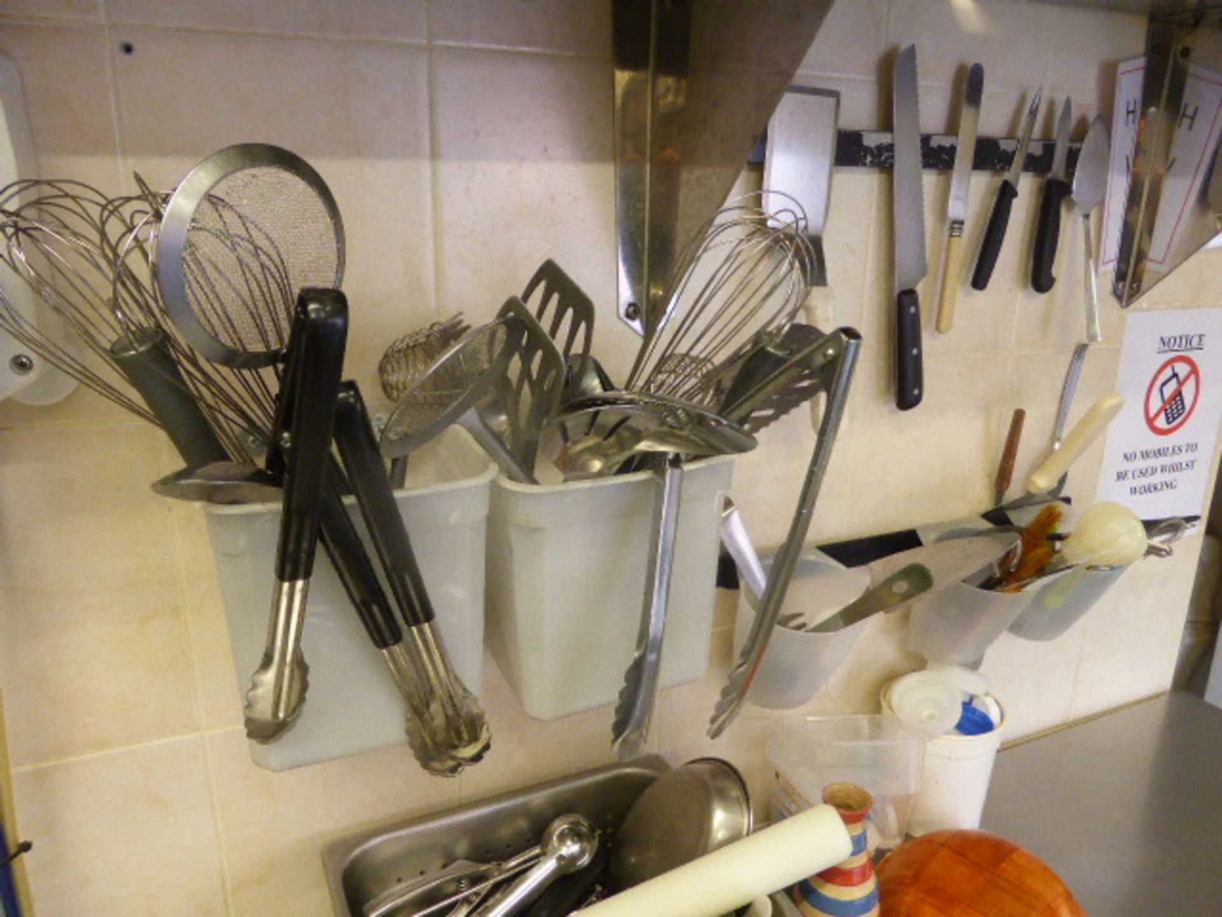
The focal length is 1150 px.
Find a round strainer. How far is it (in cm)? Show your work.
Position in the image: (247, 251)
Opposite edges: (210, 358), (279, 148)
Span in pixels = √((279 - 210)² + (358 - 148)²) = 221 px
Actual span ≈ 13.8 cm
Depth = focal length · actual span / span in pixels = 1150 · 13.8 / 221 = 71.8 cm
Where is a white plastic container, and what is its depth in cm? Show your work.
Position in the image: (331, 616)
Opposite edges: (248, 744), (488, 460)
Span in pixels = √((488 - 248)² + (744 - 460)²) = 372 px
Actual span ≈ 25.3 cm
Depth = focal length · actual span / span in pixels = 1150 · 25.3 / 372 = 78.2 cm
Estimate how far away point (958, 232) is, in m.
1.063
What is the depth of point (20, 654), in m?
0.846
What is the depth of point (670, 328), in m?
0.968
